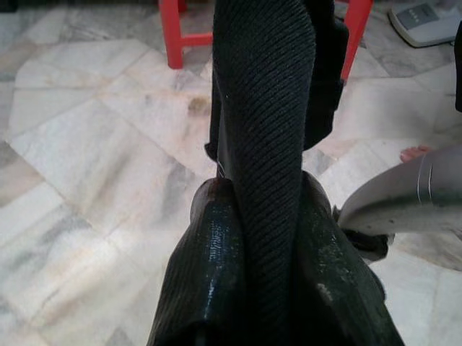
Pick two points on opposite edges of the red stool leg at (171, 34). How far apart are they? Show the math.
Actual size ~ 6.0 cm
Endpoints: (163, 35), (181, 33)
Size in pixels = sqrt((181 - 163)**2 + (35 - 33)**2) = 18 px
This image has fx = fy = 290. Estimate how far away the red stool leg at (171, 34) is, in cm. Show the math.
Distance from the camera = focal length * actual size / size in pixels = 290 * 6.0 / 18 = 96.7 cm
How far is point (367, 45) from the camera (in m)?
1.123
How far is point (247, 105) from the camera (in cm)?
6.4
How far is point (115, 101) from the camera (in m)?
1.032
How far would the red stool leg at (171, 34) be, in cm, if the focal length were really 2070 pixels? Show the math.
Distance from the camera = focal length * actual size / size in pixels = 2070 * 6.0 / 18 = 690.0 cm
